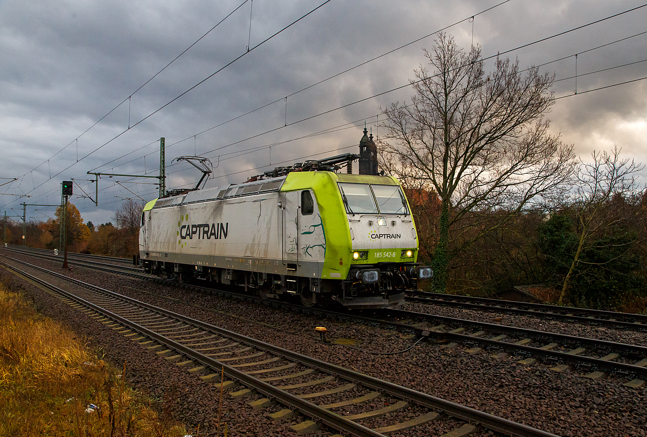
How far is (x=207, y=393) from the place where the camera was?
5719 mm

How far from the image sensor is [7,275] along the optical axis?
2142 centimetres

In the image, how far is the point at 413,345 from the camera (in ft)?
25.0

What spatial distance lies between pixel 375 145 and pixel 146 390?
15038mm

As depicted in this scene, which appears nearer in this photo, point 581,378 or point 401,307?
point 581,378

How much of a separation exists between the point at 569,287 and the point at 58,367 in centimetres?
1645

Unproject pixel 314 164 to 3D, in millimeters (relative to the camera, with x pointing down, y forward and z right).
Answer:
(-1523, 11102, -255)

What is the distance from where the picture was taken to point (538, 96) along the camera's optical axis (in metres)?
15.1

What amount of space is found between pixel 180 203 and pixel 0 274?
1257cm

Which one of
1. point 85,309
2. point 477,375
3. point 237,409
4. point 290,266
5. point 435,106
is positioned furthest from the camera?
point 435,106

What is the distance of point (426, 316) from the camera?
9.66 meters

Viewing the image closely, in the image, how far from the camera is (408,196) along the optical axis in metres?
18.8

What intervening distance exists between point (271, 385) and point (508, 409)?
10.4ft

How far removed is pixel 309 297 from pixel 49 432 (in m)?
7.12

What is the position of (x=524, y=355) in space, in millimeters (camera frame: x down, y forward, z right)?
(2448, 6988, 3575)

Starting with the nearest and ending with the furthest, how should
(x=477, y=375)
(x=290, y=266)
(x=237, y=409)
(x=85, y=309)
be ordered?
(x=237, y=409) < (x=477, y=375) < (x=290, y=266) < (x=85, y=309)

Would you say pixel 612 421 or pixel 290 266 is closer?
pixel 612 421

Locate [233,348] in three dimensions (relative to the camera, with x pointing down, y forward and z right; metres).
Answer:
(2.66, 8.04, -1.85)

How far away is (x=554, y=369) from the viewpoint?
248 inches

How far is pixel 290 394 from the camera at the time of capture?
5.33 meters

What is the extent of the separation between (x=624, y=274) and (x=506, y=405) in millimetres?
12047

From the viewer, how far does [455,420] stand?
4.72m
